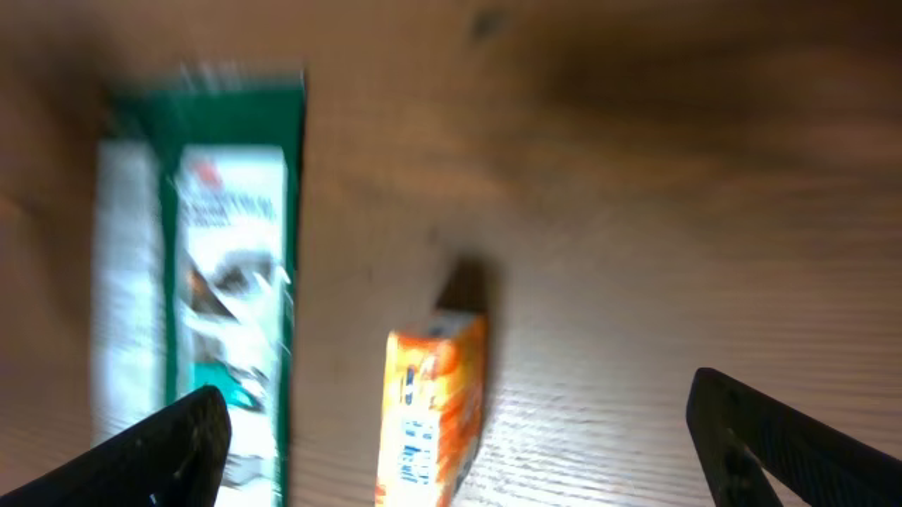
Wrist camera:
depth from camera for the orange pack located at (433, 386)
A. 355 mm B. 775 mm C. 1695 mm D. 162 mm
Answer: D
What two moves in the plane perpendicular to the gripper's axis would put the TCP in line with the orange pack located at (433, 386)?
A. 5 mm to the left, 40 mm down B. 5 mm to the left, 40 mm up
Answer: A
